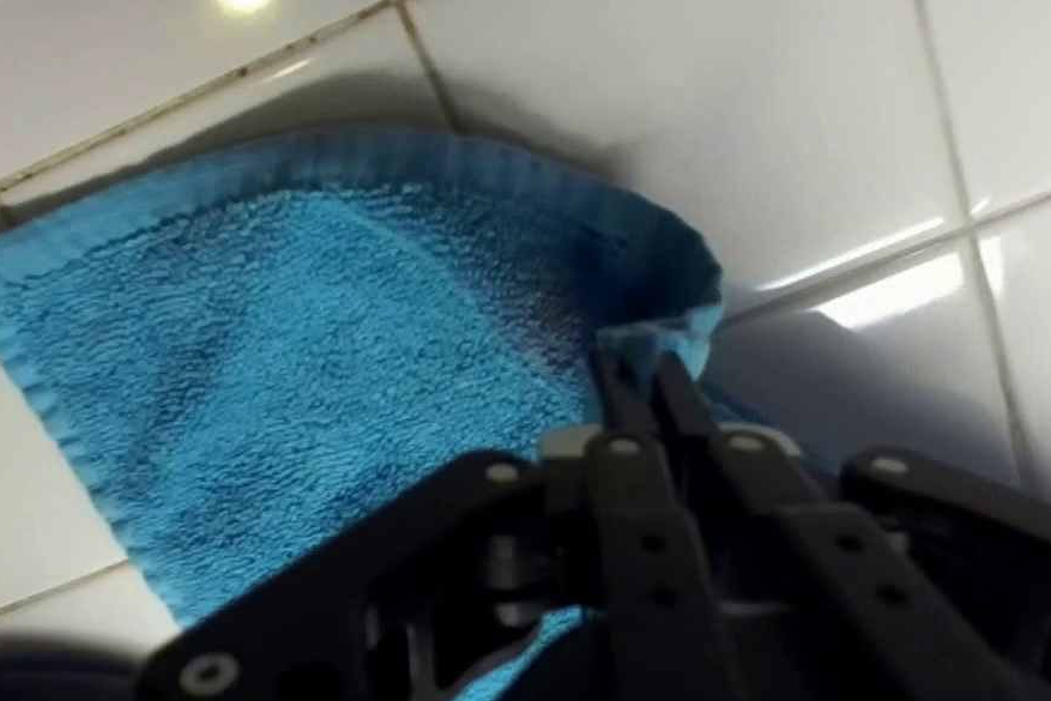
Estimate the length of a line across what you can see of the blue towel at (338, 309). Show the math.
Physical size ≈ 15.6 cm
Edges: (60, 447), (599, 181)
Size in the image = √((599 - 60)² + (447 - 181)²) = 601 px
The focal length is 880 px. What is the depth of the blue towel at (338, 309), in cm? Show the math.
Depth = focal length · physical size / size in the image = 880 · 15.6 / 601 = 22.8 cm
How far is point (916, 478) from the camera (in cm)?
11.8
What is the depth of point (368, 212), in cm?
20.6
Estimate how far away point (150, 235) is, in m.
0.21
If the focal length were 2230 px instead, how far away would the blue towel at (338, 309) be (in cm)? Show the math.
Depth = focal length · physical size / size in the image = 2230 · 15.6 / 601 = 57.9 cm
